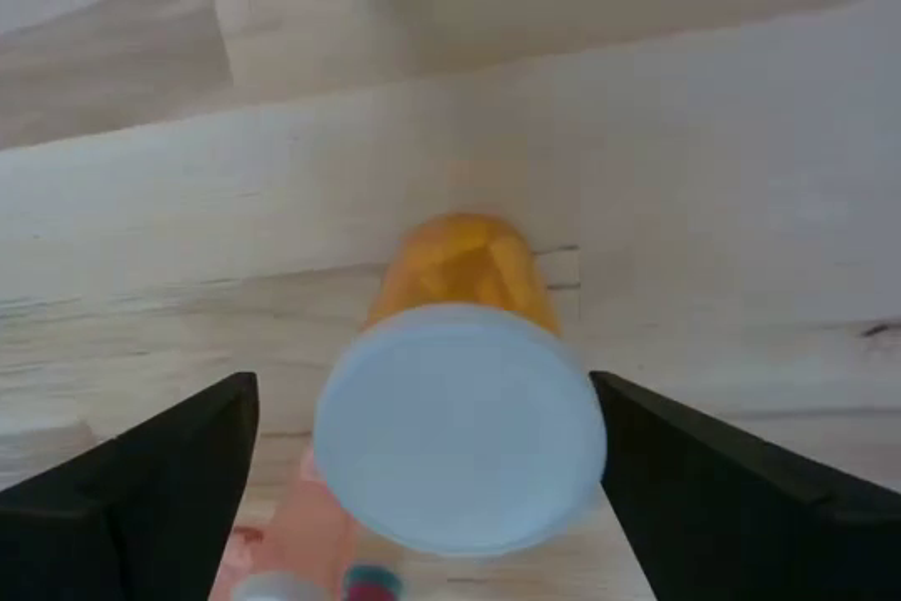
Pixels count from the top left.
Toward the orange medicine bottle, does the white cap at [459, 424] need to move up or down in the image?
Up.
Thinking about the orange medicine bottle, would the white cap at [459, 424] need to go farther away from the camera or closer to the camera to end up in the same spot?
Farther.
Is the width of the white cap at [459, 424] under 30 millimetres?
No.
